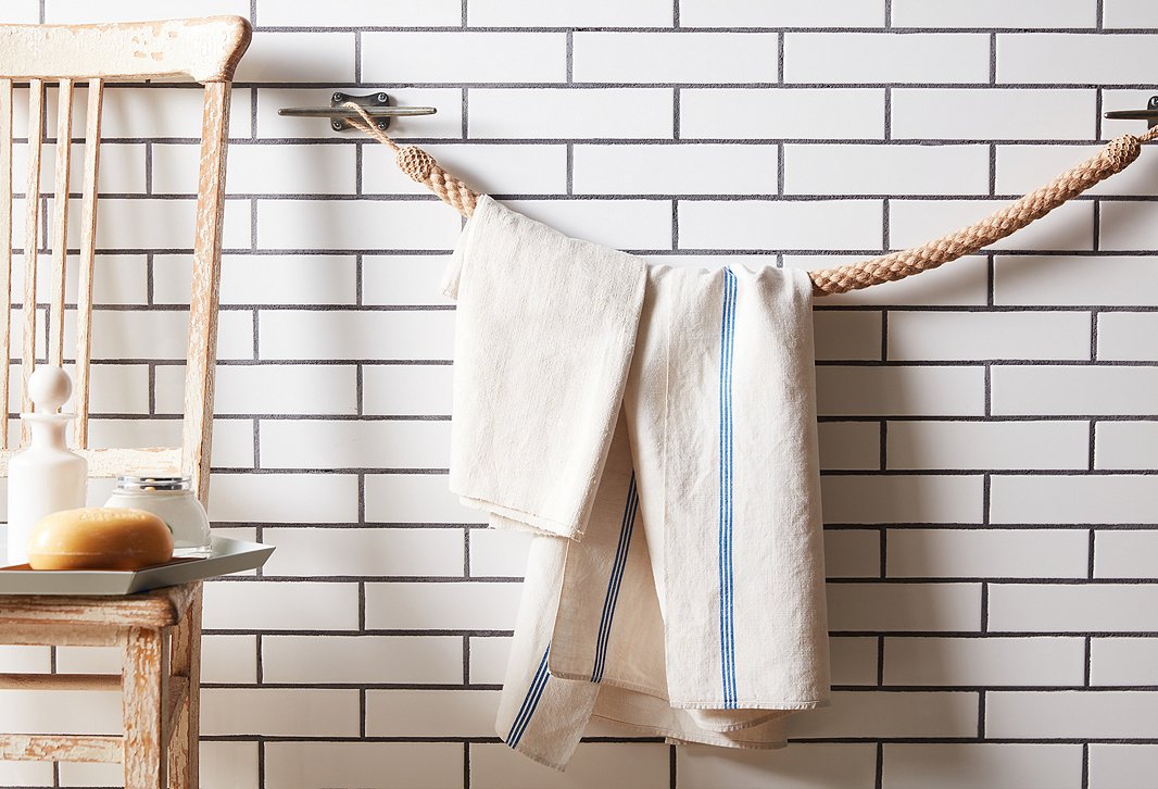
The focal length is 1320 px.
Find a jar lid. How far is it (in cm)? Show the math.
Pixel: (153, 483)
Opposite edges: (117, 483), (192, 484)
Span in the image = √((192 − 117)² + (484 − 483)²) = 75 px
Physical span ≈ 6.3 cm
Depth = focal length × physical span ÷ span in the image = 1320 × 6.3 ÷ 75 = 110.9 cm
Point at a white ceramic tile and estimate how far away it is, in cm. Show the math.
Pixel: (782, 114)
Opposite edges: (680, 114), (883, 114)
Span in the image = 883 − 680 = 203 px
Physical span ≈ 20.8 cm
Depth = focal length × physical span ÷ span in the image = 1320 × 20.8 ÷ 203 = 135.3 cm
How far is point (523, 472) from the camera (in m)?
1.253
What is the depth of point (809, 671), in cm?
122.9
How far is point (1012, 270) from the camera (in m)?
1.351
